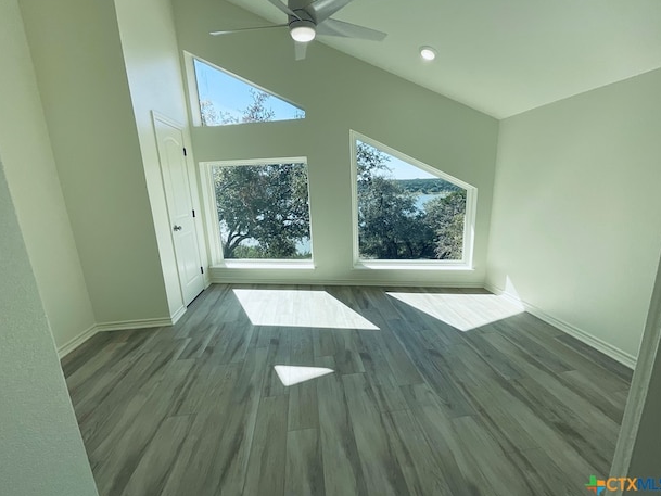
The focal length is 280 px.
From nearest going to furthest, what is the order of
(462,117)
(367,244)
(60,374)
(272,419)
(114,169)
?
(60,374) → (272,419) → (114,169) → (462,117) → (367,244)

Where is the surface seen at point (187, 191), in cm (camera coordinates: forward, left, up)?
(365, 181, 72)

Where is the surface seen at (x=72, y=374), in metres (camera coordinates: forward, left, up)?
(2.29, 2.04, -1.00)

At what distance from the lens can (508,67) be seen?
7.76 ft

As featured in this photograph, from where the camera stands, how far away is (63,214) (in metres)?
2.69

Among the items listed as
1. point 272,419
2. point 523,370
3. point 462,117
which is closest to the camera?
point 272,419

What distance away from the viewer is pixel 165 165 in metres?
3.13

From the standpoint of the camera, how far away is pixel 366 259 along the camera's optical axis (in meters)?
4.08

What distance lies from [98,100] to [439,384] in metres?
3.67

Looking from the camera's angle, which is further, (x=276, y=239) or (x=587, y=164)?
(x=276, y=239)

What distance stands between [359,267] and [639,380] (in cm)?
346

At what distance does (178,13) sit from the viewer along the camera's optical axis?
3428 millimetres

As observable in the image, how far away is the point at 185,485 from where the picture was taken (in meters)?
1.41

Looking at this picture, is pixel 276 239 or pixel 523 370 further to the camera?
pixel 276 239

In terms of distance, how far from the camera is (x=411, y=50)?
107 inches

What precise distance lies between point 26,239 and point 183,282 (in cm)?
138

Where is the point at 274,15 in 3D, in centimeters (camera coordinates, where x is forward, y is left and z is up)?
(331, 65, 269)

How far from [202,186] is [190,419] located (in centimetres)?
300

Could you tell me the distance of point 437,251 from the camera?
3938 millimetres

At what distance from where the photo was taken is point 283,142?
368cm

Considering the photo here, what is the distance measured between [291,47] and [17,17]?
2.38 meters

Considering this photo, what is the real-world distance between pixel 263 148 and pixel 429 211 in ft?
7.73

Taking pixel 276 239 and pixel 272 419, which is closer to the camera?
pixel 272 419
